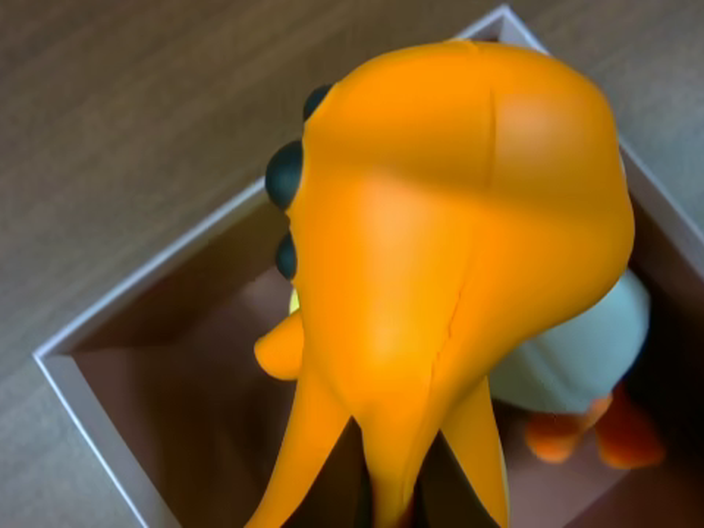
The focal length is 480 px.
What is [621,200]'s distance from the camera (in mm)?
83

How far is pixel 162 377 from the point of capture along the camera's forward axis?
0.21 meters

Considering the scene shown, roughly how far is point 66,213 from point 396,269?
24.7cm

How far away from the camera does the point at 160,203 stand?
259 millimetres

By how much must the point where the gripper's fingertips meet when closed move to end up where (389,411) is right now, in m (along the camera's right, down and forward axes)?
(-0.002, -0.011, -0.022)

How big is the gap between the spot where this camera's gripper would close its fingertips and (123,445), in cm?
11.0

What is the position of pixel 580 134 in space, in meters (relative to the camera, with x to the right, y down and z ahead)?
(0.039, -0.022, 0.077)

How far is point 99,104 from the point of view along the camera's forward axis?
27.0cm

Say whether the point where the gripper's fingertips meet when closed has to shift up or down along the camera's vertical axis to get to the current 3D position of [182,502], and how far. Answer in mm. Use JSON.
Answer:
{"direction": "down", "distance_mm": 48}

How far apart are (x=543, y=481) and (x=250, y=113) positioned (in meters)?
0.24

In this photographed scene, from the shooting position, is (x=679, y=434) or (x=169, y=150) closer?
(x=679, y=434)

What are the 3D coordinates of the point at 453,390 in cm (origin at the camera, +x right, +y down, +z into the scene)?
(1.7, 2.1, 7.6)

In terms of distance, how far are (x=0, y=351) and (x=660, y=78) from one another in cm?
37.3

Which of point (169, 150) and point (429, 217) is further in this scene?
point (169, 150)

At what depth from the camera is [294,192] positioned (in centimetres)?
8.9

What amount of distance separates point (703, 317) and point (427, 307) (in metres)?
0.14

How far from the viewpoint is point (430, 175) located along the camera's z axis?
2.94 inches

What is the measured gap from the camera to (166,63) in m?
0.27

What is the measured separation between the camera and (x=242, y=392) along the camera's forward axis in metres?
0.24

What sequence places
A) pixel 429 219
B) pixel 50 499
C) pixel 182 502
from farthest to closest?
pixel 50 499 > pixel 182 502 > pixel 429 219

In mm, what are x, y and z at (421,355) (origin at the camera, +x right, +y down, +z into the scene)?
(11, 14, 73)

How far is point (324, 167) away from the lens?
83 millimetres

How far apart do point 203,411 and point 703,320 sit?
0.21 m

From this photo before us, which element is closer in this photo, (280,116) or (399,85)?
(399,85)

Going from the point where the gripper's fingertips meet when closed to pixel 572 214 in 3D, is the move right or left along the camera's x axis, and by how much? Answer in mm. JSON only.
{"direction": "right", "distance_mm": 29}

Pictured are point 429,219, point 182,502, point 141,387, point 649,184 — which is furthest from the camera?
point 141,387

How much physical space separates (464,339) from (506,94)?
0.04 m
